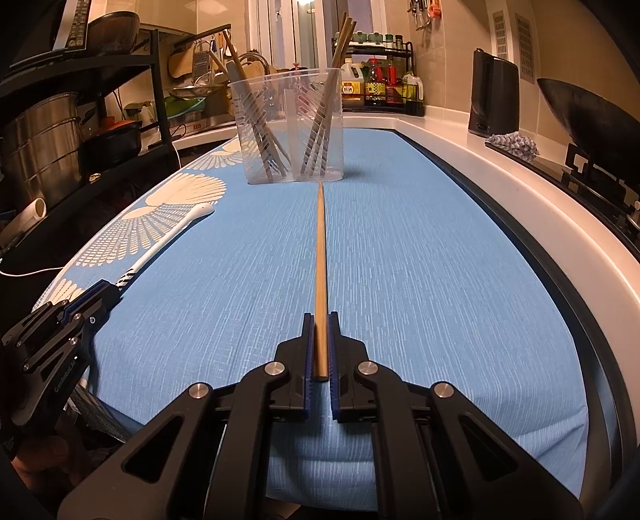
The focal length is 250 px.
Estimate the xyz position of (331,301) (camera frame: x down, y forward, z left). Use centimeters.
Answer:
(2.3, 14.5, -0.7)

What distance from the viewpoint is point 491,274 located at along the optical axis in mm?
152

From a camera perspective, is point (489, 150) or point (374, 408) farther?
point (489, 150)

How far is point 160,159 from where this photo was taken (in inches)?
27.22

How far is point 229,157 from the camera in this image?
489mm

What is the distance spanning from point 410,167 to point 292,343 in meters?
0.360

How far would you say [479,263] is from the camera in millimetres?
164

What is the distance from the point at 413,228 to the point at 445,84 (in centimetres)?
85.0

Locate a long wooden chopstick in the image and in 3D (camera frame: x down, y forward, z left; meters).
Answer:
(320, 248), at (-0.010, 0.187, 0.000)

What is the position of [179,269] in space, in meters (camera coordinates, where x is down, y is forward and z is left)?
(0.006, 0.178, 0.114)

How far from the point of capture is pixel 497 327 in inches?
4.57

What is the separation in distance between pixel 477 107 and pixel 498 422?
2.127 ft

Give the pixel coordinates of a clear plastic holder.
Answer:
(294,128)

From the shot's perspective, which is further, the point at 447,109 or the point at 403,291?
the point at 447,109

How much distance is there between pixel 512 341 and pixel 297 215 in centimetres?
20.8

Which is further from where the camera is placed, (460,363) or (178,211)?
(178,211)

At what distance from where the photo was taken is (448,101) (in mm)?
676

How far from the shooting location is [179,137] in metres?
0.832

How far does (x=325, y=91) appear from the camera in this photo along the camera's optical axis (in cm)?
24.9
